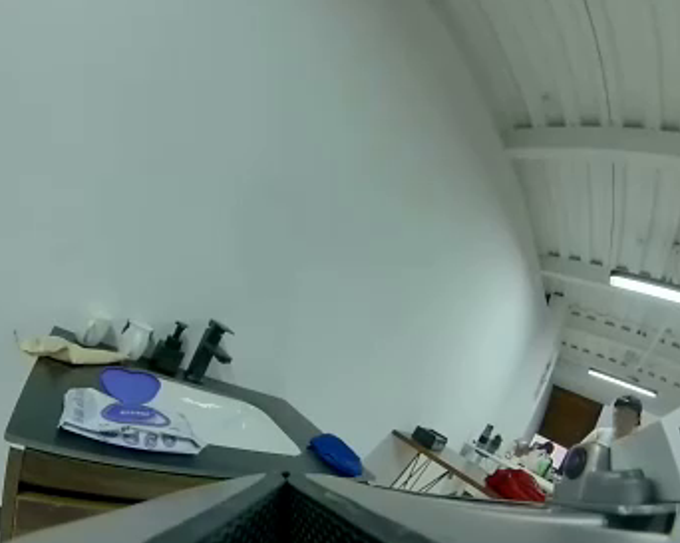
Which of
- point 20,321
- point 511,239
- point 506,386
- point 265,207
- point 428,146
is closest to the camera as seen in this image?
point 20,321

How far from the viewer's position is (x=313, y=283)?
106.8 centimetres

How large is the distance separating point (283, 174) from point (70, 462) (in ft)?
2.96

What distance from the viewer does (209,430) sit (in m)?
0.50

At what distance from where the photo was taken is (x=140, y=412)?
13.98 inches

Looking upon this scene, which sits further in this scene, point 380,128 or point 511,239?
point 511,239

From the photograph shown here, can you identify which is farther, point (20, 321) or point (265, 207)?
point (265, 207)

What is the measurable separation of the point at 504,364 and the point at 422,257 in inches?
85.00

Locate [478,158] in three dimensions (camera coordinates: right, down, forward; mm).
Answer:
(874, -723, 1870)

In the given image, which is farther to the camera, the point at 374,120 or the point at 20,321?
the point at 374,120

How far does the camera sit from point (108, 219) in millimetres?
596

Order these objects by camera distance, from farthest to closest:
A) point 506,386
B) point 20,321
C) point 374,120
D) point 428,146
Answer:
point 506,386
point 428,146
point 374,120
point 20,321

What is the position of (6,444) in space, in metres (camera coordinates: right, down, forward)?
(-0.371, 0.181, 0.171)

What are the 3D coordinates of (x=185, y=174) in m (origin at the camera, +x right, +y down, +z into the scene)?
(-0.393, -0.272, 0.724)

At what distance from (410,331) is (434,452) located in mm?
778

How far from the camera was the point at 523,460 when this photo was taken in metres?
3.03

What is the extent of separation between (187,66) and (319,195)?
1.849 feet

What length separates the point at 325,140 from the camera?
1036 mm

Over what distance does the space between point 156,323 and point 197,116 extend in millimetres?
577

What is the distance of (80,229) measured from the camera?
0.55 meters

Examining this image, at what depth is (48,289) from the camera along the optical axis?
19.74 inches

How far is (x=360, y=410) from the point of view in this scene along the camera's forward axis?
1.38m

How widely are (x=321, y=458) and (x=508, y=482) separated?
1.23 metres
